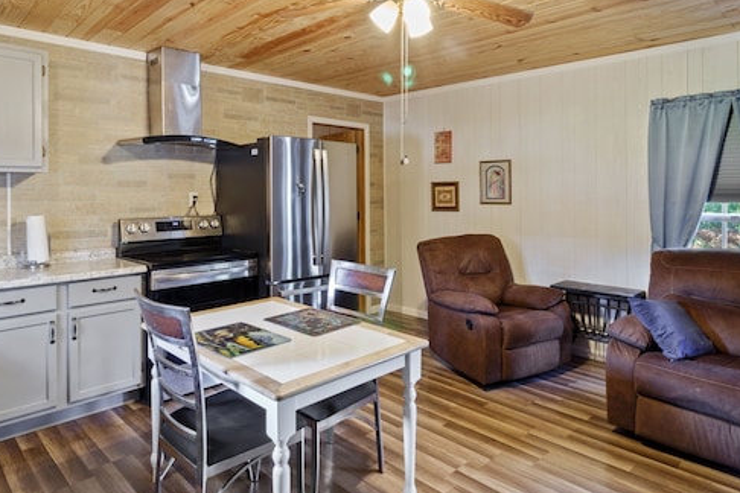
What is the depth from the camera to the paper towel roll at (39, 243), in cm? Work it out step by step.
Opposite edges: (36, 215), (38, 264)
Actual span across the line of sight ≈ 31.9 cm
Span in pixels = √((38 - 36)² + (264 - 215)²) = 49 px
Focal length ≈ 490 px
Depth = focal length × actual span / span in pixels = 490 × 31.9 / 49 = 319.0 cm
